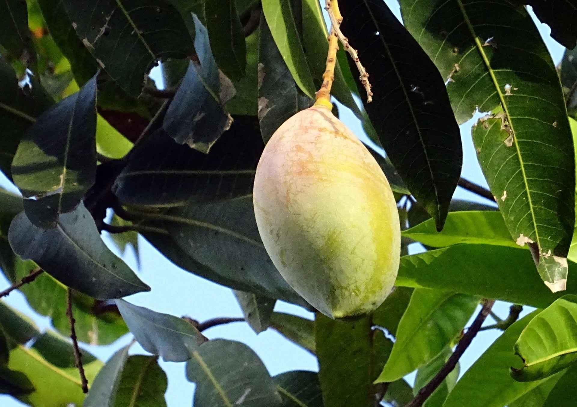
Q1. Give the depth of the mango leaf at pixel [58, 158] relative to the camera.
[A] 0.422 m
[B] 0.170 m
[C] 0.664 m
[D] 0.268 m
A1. C

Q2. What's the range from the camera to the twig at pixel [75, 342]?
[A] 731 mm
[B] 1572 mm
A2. A

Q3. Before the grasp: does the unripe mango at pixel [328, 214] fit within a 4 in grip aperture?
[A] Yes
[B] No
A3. A

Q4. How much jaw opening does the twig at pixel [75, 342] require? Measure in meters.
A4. 0.004 m.

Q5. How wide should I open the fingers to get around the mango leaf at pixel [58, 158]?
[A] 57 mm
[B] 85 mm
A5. A

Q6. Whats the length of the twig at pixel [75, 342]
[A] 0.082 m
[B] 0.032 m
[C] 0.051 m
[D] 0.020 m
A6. A

